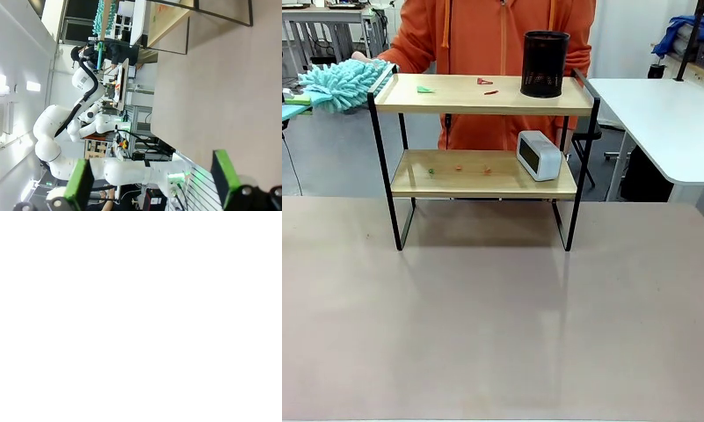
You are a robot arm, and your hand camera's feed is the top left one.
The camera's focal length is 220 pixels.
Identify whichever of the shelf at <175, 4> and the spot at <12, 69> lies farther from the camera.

the spot at <12, 69>

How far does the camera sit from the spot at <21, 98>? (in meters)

about 3.68 m

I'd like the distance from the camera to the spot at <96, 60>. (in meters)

about 0.97 m

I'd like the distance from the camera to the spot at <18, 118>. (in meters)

about 3.61 m

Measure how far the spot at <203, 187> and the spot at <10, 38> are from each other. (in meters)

about 3.29 m

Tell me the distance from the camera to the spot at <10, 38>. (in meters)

about 2.89 m

